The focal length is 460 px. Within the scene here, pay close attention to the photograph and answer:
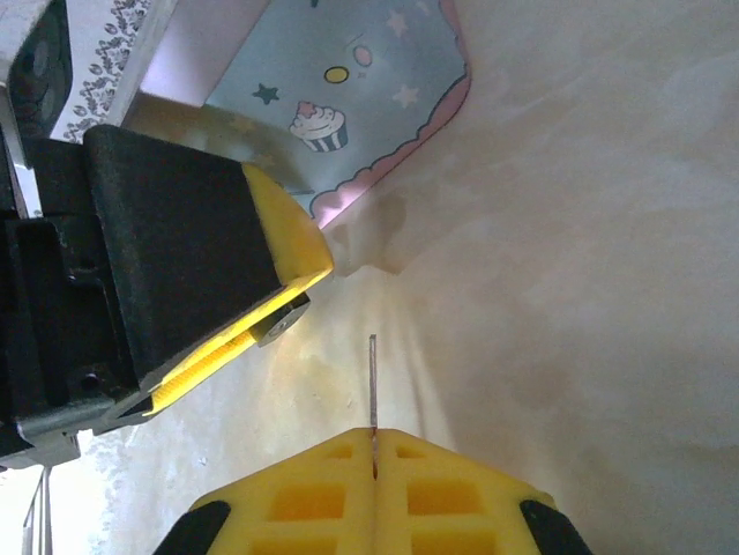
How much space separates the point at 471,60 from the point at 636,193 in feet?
0.240

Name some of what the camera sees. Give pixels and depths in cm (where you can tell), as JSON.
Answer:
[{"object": "padlock", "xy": [278, 320]}, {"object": "key", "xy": [372, 375], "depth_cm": 12.5}]

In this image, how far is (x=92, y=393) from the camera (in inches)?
3.39

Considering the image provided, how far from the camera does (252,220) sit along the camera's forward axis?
112 millimetres

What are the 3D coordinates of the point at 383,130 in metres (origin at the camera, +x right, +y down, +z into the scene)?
(0.004, -0.044, 0.130)

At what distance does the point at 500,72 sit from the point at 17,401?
5.21 inches

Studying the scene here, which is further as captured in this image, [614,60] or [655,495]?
[614,60]

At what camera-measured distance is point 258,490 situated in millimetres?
67

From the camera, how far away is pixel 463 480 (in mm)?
71

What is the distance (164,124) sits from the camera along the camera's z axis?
117 mm

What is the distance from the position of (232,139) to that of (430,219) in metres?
0.058

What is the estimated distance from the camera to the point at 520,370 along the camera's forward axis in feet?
0.302

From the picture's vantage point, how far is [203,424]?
0.213 m

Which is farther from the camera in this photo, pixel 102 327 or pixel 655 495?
pixel 102 327

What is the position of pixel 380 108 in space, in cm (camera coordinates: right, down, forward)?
(0.3, -4.7, 12.3)

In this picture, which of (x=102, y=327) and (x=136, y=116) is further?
(x=136, y=116)

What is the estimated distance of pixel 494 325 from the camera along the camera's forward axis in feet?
0.330

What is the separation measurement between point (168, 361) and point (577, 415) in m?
0.078
